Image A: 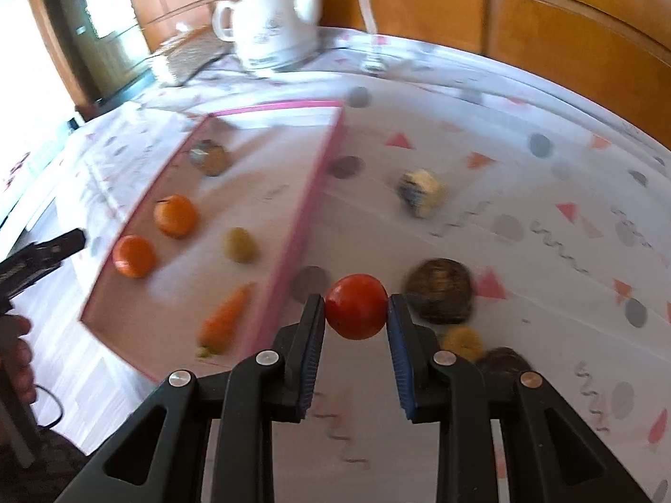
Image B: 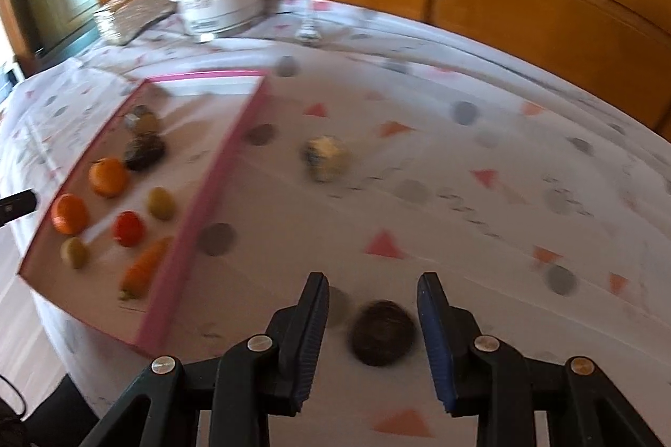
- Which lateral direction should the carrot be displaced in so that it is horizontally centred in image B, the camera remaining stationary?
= right
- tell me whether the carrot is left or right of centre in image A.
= left
